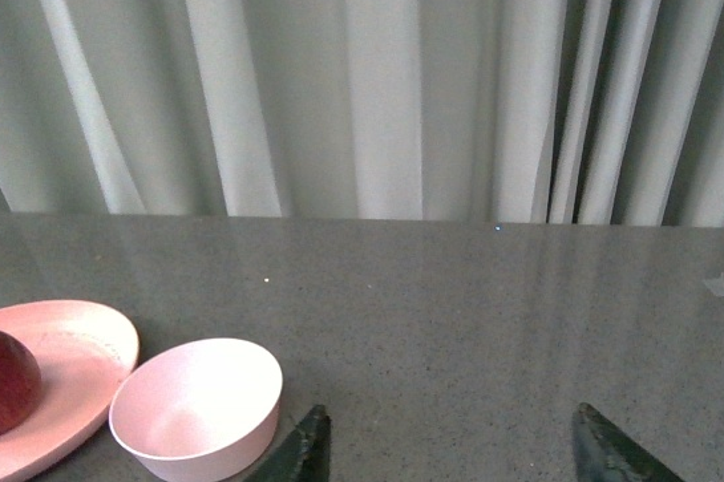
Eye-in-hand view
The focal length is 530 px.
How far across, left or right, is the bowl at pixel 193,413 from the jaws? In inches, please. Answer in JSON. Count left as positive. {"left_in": 7.0}
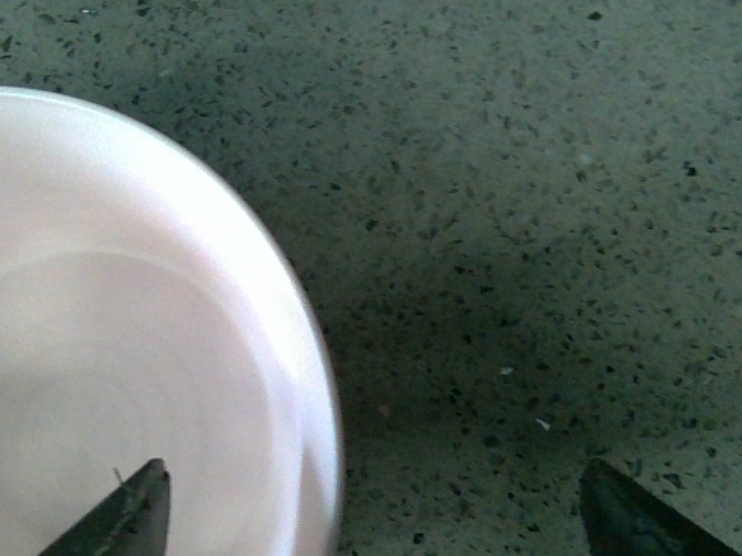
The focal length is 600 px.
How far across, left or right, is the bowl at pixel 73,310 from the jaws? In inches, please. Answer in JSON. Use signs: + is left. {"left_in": 2.5}
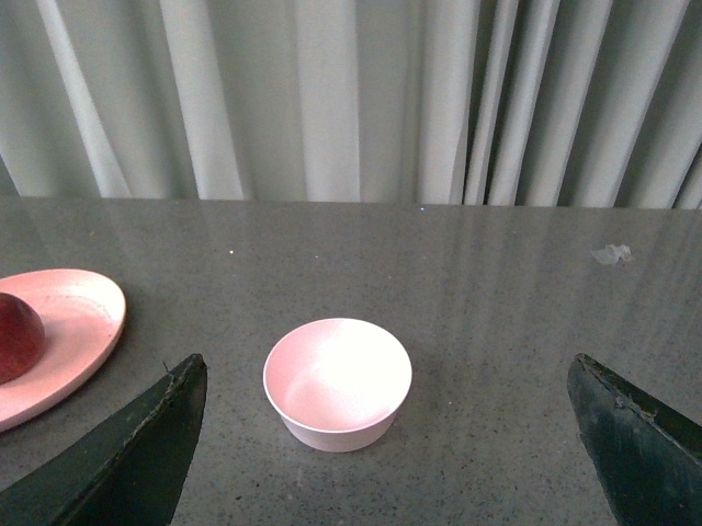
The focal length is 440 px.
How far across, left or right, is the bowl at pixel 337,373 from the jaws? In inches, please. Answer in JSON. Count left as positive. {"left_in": 0.9}
